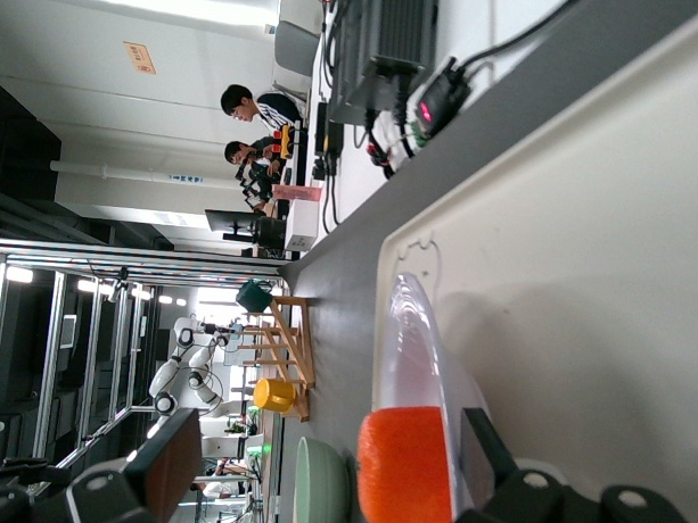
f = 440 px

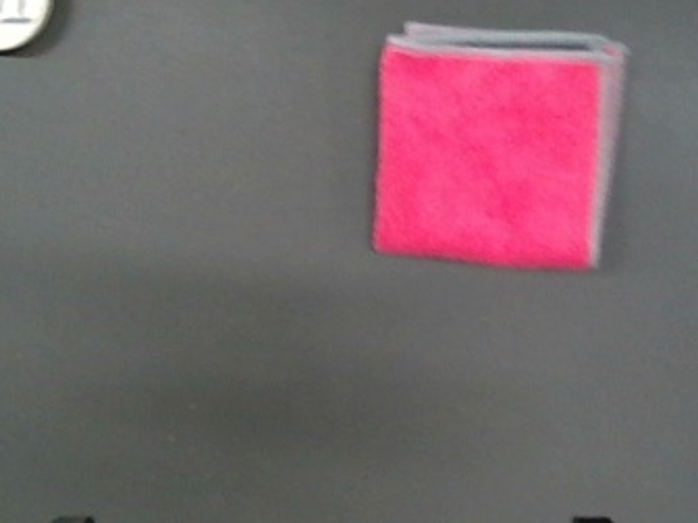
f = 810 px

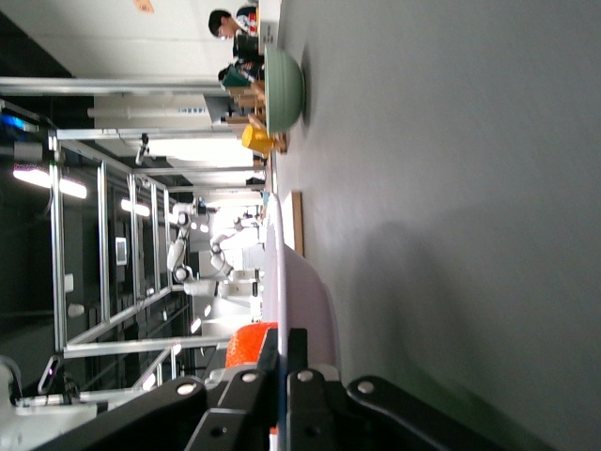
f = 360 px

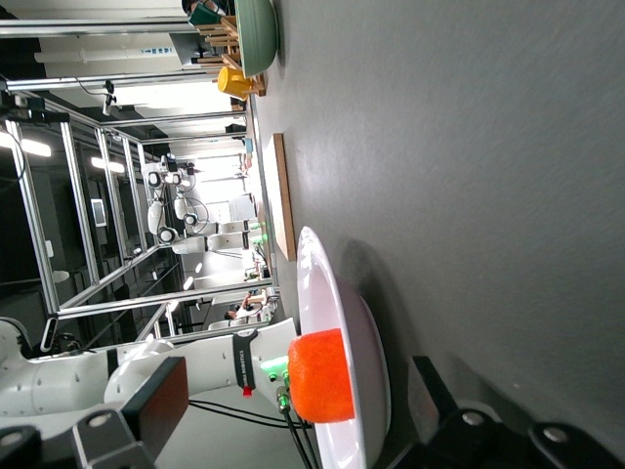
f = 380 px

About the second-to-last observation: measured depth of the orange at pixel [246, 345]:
0.20 m
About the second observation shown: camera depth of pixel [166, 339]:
0.49 m
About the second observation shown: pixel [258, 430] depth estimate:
0.49 m
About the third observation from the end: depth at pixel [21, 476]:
0.53 m
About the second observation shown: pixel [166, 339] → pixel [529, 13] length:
0.28 m
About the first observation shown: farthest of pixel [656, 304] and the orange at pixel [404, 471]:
The orange at pixel [404, 471]
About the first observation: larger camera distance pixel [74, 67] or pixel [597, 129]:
Pixel [74, 67]
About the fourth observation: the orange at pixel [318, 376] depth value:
0.26 m
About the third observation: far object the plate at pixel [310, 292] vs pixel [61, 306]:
Pixel [61, 306]
